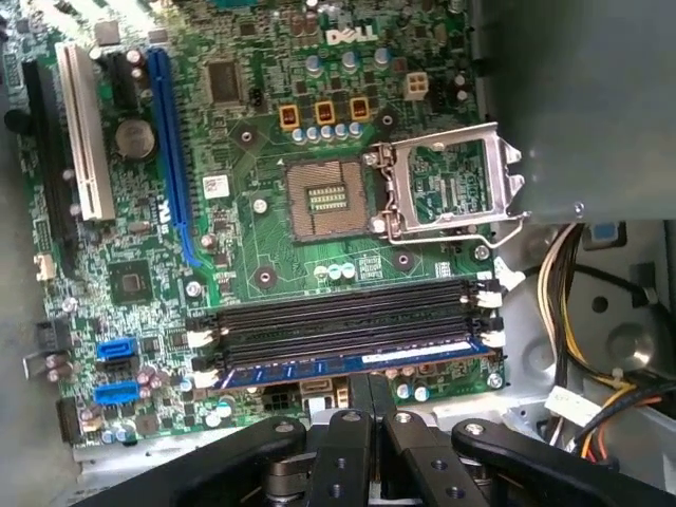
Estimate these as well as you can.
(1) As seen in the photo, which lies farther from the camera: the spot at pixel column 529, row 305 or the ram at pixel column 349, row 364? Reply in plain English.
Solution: That would be the spot at pixel column 529, row 305.
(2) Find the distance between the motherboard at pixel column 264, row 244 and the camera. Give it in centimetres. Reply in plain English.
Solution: Roughly 22.5 cm from the viewpoint.
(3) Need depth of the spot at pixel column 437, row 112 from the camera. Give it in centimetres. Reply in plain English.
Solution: Close to 22.3 cm.
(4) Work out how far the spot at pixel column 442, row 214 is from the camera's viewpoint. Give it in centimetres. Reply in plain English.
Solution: I'd say 21.3 cm.
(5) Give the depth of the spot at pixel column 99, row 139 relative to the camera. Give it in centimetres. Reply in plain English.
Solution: I'd estimate 21.4 cm.
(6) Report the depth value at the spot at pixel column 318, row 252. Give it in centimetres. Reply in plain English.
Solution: 22.6 cm from the camera.
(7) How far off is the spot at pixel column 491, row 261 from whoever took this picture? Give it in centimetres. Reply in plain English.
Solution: 23.0 cm or so.
